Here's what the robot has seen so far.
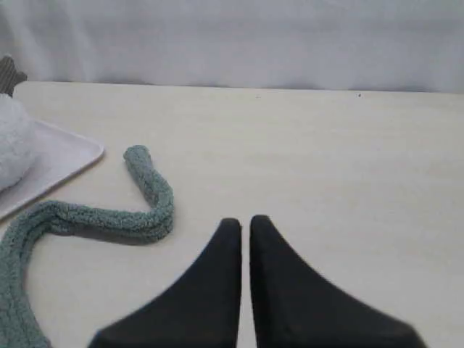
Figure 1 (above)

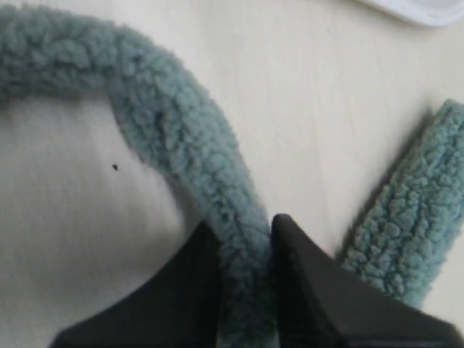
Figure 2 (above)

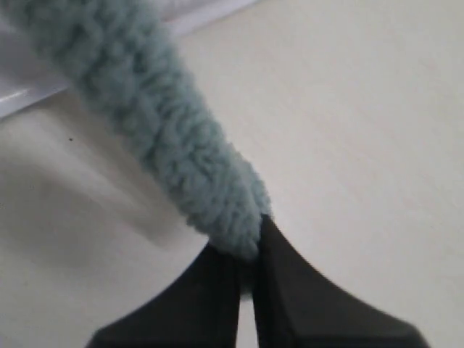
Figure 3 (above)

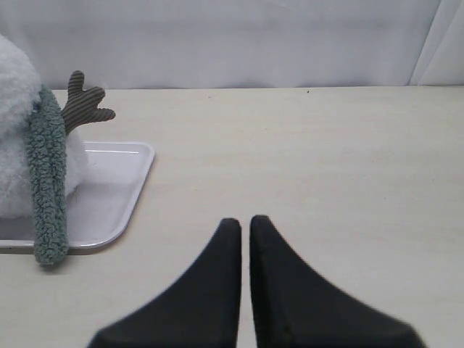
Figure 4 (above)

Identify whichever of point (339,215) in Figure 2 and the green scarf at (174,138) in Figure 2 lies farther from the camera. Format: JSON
{"value": "point (339,215) in Figure 2"}
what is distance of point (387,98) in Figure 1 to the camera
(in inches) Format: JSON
{"value_in": 25.8}
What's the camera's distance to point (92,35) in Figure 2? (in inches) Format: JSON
{"value_in": 3.6}
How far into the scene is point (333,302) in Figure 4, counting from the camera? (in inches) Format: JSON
{"value_in": 2.6}
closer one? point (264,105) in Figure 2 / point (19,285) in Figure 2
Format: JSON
{"value": "point (19,285) in Figure 2"}
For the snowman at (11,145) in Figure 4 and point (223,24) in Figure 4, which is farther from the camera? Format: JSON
{"value": "point (223,24) in Figure 4"}
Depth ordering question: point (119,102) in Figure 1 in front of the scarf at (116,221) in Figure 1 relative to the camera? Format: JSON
{"value": false}
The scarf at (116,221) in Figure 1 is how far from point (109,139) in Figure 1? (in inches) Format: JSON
{"value_in": 8.5}
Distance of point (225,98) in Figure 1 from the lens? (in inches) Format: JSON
{"value_in": 26.1}
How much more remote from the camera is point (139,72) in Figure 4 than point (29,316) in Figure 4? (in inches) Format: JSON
{"value_in": 15.6}
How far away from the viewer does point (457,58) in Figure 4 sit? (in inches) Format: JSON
{"value_in": 26.9}
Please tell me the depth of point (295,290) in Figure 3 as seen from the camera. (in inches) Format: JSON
{"value_in": 2.8}
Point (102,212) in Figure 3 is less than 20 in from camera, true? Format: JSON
{"value": true}
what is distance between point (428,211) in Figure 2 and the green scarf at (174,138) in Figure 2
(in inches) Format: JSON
{"value_in": 4.0}
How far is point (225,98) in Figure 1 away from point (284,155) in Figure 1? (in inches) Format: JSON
{"value_in": 8.4}
